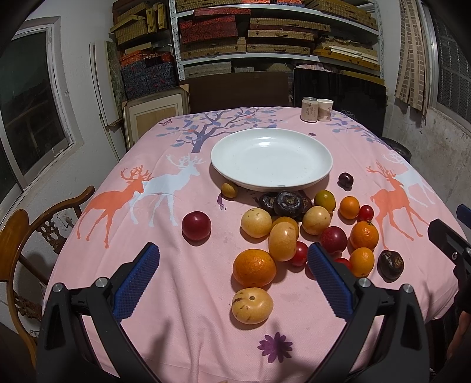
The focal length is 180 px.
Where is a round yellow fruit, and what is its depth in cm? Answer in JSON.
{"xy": [255, 222], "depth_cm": 23.4}
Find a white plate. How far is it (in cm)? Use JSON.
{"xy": [260, 158], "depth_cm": 39.6}
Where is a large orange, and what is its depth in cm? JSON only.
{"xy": [254, 269], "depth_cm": 17.0}
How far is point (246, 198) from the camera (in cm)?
31.3
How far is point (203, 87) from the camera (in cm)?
128.8
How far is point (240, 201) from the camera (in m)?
0.307
